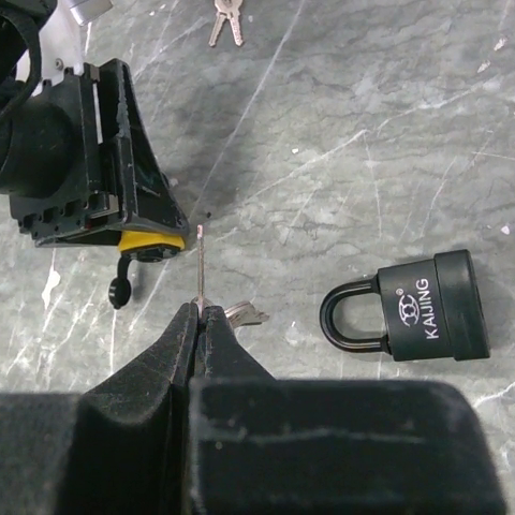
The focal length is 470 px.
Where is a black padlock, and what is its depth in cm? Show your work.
Location: (426, 289)
Edge pixels: (322, 329), (480, 302)
Size in pixels = √((480 - 322)² + (329 - 302)²) = 160 px
Physical size ≈ 8.7 cm
Depth = focal length × physical size / size in pixels = 470 × 8.7 / 160 = 25.6 cm
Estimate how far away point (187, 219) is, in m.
0.350
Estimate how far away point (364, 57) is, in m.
0.296
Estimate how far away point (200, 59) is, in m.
0.356
